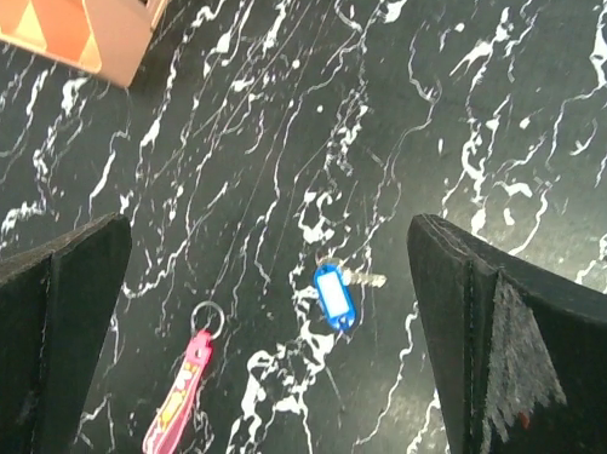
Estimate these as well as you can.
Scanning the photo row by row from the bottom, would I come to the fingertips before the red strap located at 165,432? no
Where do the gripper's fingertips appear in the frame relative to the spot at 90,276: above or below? above
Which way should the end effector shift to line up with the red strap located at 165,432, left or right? left
